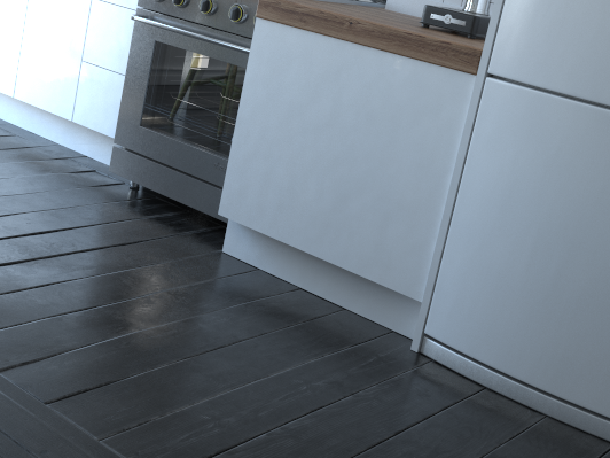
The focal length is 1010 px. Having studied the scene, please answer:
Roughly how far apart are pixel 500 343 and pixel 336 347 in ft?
1.44

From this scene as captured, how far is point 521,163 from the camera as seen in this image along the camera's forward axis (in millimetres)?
2690

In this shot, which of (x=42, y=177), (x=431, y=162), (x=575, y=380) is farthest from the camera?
(x=42, y=177)

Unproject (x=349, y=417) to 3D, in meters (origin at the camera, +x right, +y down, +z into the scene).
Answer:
(0.10, 0.44, 2.48)

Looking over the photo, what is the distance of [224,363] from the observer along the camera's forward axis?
2603mm

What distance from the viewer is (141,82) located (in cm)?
372

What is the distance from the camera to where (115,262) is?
123 inches

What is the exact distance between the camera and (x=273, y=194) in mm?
3200

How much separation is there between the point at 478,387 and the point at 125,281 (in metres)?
1.04

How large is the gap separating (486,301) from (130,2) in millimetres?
1955

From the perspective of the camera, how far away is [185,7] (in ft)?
11.7

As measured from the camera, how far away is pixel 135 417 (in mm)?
2242

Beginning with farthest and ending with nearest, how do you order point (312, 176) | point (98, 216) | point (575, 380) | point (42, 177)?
point (42, 177) > point (98, 216) > point (312, 176) > point (575, 380)

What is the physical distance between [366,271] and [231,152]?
61cm

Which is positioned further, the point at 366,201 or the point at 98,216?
the point at 98,216

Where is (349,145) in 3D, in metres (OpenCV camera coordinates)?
(0.13, -0.25, 3.02)

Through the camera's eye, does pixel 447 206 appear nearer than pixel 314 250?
Yes

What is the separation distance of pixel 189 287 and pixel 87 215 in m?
0.65

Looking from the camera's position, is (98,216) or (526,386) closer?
(526,386)

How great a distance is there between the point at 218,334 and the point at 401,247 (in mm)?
595

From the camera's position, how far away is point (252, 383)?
253 centimetres

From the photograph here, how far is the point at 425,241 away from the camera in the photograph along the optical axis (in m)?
2.91

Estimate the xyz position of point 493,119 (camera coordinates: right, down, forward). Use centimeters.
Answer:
(50, -29, 273)
